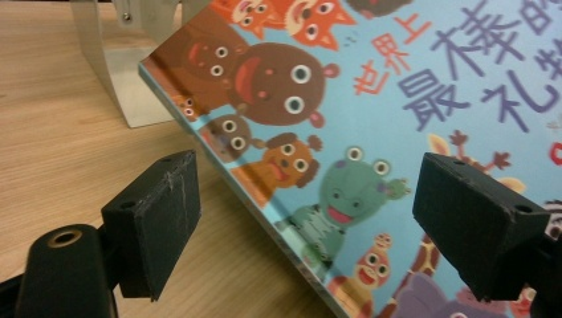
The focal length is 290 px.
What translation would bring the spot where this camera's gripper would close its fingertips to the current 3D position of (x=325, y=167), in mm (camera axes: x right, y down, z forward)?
(14, -3, 43)

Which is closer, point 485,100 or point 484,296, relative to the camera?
point 484,296

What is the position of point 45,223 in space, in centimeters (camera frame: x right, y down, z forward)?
(-13.6, 3.7, 16.5)

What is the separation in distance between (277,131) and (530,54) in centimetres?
14.3

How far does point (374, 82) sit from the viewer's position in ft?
0.527

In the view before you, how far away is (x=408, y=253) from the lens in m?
0.146

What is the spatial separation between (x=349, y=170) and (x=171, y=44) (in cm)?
13.1

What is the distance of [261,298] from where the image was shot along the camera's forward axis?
0.539 feet

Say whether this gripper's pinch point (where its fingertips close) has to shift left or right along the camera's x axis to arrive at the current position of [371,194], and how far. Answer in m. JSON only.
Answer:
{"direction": "right", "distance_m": 0.038}

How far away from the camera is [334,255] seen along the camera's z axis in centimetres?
15.0

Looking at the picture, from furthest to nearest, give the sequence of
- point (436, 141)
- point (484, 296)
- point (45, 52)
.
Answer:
point (45, 52), point (436, 141), point (484, 296)

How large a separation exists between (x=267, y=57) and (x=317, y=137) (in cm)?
5.6

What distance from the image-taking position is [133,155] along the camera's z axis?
0.712ft

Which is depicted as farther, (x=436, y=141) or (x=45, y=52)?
(x=45, y=52)

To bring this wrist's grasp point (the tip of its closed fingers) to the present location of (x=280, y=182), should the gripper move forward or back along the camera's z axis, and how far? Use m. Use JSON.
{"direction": "forward", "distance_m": 0.044}

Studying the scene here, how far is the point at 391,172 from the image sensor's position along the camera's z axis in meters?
0.152

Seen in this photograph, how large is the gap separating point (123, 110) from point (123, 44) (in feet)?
0.424

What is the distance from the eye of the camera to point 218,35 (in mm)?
175

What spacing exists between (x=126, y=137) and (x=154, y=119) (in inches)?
1.19

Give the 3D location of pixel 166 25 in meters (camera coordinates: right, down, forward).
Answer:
(-0.118, -0.137, 0.293)

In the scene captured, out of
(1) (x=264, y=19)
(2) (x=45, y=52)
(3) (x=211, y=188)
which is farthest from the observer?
(2) (x=45, y=52)

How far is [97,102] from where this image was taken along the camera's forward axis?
24.9cm

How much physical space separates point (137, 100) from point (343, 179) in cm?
21.0

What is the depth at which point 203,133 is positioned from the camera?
0.526 feet

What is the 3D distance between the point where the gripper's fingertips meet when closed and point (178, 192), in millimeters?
50

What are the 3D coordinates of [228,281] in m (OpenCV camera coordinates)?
(-0.031, 0.071, 0.167)

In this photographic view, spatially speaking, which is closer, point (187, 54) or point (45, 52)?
point (187, 54)
